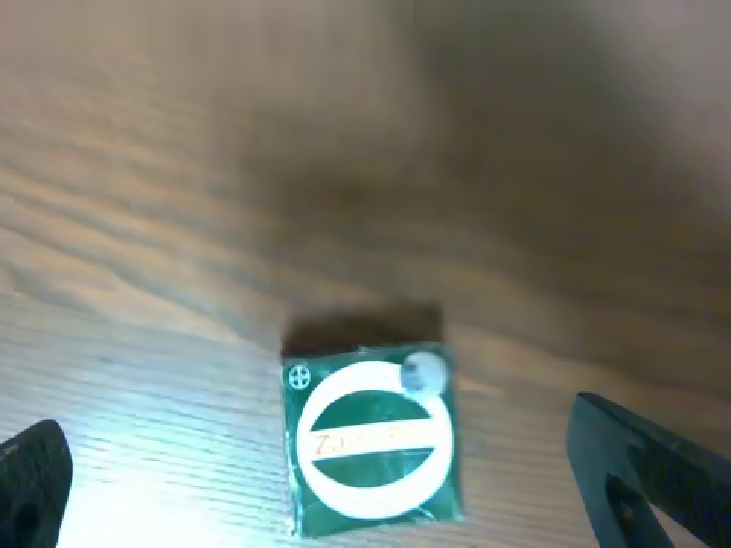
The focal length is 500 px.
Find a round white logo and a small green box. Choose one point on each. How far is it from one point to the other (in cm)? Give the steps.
Round white logo: at (364, 503), depth: about 17.4 cm
Small green box: at (372, 431), depth: about 17.6 cm
Difference across the image: about 2.5 cm
Depth difference = 17.6 - 17.4 = 0.2 cm
Total distance = sqrt(difference across the image^2 + depth difference^2) = sqrt(2.5^2 + 0.2^2) = 2.5 cm
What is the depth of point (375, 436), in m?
0.18
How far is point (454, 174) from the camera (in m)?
0.21
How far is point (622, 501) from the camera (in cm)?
8.2
